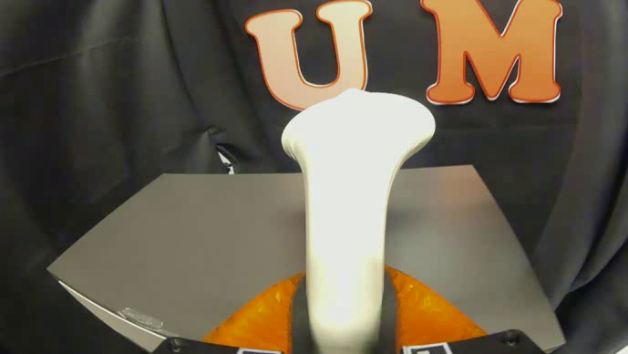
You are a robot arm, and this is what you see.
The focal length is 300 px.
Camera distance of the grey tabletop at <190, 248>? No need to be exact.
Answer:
Approx. 0.32 m
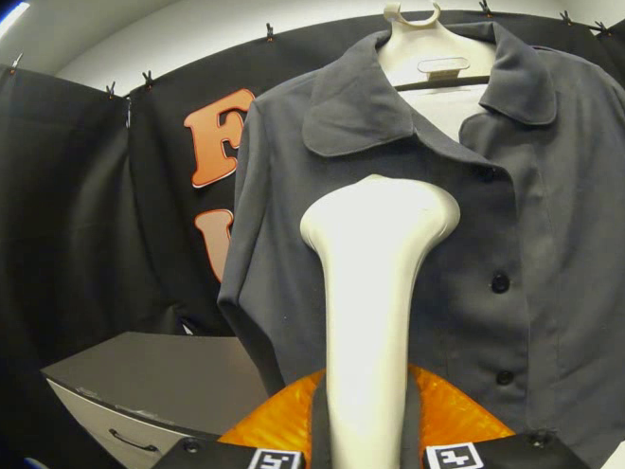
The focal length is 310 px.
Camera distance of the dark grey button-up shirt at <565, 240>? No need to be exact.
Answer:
Approx. 0.19 m
